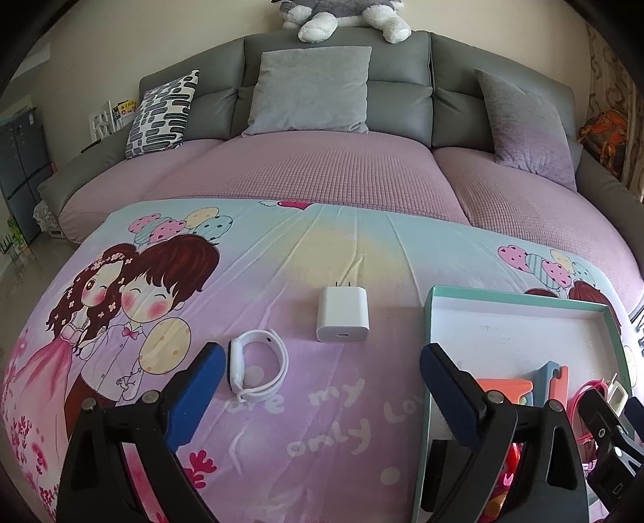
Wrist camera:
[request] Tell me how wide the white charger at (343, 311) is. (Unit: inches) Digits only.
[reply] 1.6
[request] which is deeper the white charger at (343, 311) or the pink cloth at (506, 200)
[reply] pink cloth
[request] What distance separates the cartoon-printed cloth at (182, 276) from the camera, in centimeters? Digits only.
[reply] 25.8
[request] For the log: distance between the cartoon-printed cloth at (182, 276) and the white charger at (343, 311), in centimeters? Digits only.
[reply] 19.3
